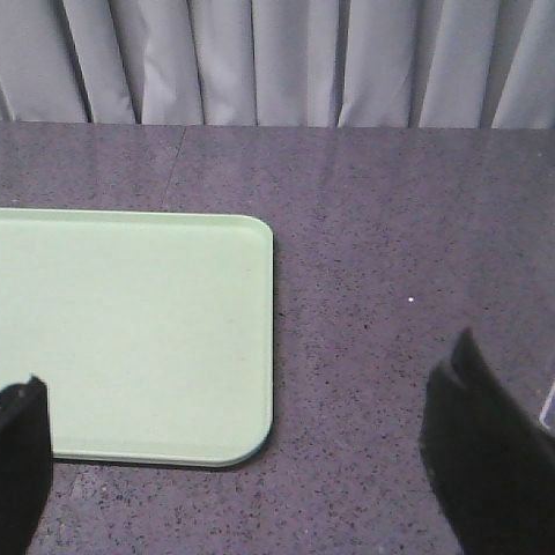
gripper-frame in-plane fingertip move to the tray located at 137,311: left 70 millimetres, down 120 millimetres
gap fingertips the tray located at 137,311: 336 millimetres
